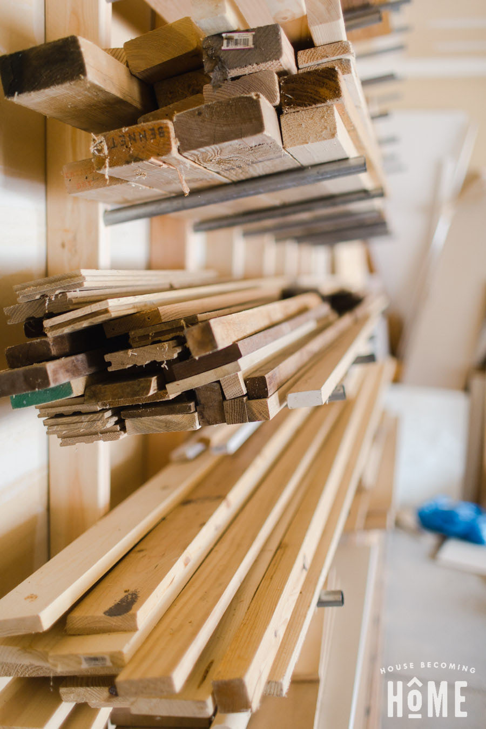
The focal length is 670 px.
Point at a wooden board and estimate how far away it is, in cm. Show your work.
Pixel: (177, 543)
Opposite edges: (83, 633), (289, 433)
Span in the image = √((289 − 83)² + (633 − 433)²) = 287 px
Real span ≈ 44.3 cm
Depth = focal length × real span / span in the image = 670 × 44.3 / 287 = 103.4 cm
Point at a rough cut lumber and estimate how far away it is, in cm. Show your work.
Pixel: (326, 541)
Opposite edges: (274, 693), (387, 364)
Span in the image = √((387 − 274)² + (693 − 364)²) = 348 px
Real span ≈ 63.3 cm
Depth = focal length × real span / span in the image = 670 × 63.3 / 348 = 121.9 cm
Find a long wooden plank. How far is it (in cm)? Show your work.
Pixel: (285, 572)
Opposite edges: (227, 711), (367, 379)
Span in the image = √((367 − 227)² + (711 − 379)²) = 360 px
Real span ≈ 55.8 cm
Depth = focal length × real span / span in the image = 670 × 55.8 / 360 = 103.8 cm
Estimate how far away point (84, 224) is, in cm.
107.0
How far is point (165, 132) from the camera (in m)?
0.859
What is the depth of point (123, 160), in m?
0.882
